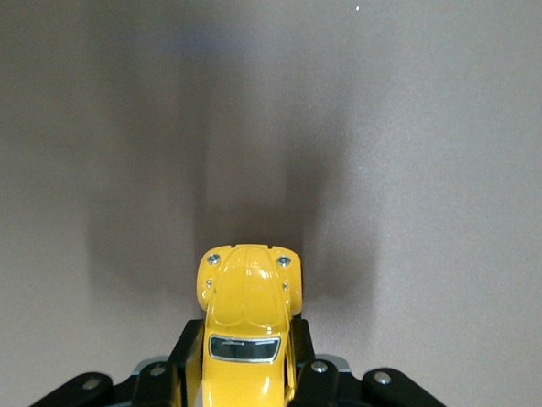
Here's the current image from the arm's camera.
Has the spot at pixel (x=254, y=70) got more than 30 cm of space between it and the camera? No
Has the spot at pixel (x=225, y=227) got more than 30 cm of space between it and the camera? No
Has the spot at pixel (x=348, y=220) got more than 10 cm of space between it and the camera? Yes
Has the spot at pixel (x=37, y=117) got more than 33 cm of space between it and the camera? No
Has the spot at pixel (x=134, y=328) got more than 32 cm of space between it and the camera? No
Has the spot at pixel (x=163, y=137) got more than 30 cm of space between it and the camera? No
